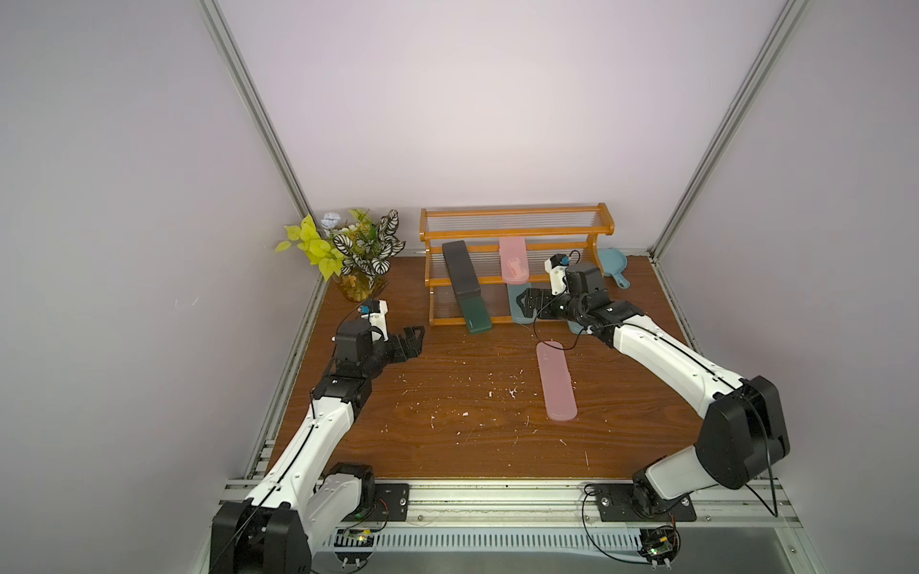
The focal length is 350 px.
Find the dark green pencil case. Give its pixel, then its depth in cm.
(477, 317), 103.0 cm
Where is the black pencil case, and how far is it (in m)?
(465, 282), 0.942 m
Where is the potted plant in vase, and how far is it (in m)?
(353, 253), 0.880 m
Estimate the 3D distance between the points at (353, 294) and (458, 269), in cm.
37.1
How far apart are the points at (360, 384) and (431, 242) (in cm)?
51.6
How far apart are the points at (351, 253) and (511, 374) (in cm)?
53.1
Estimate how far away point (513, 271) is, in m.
0.946
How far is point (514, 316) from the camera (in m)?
1.018
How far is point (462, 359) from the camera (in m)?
0.969
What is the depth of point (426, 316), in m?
1.023
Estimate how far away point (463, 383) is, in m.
0.929
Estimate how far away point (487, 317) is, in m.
1.020
